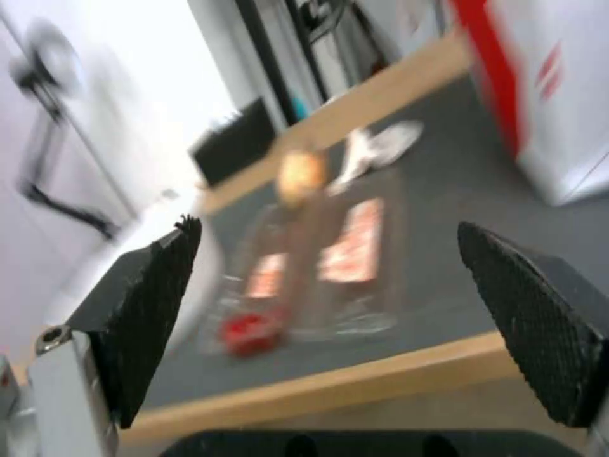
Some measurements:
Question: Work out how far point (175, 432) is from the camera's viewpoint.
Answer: 33.4 centimeters.

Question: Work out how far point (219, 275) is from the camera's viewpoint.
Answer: 48.0 centimeters.

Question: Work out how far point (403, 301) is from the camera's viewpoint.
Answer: 27.3 centimeters.

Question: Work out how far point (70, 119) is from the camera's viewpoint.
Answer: 101.8 centimeters.

